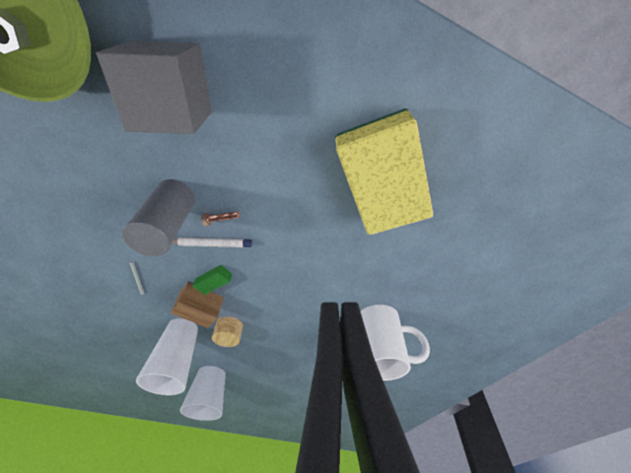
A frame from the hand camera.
Could you estimate how far the nut @ (15, 33) is from the camera? Measure in cm. Leave out the unit.
Answer: 23.8
Which has the larger depth value, the cylinder @ (159, 219) or the pen @ (213, 241)?
Answer: pen
Distance of the sponge @ (385, 171) from the lens? Measure in cm. Leave out the unit.
Answer: 29.4
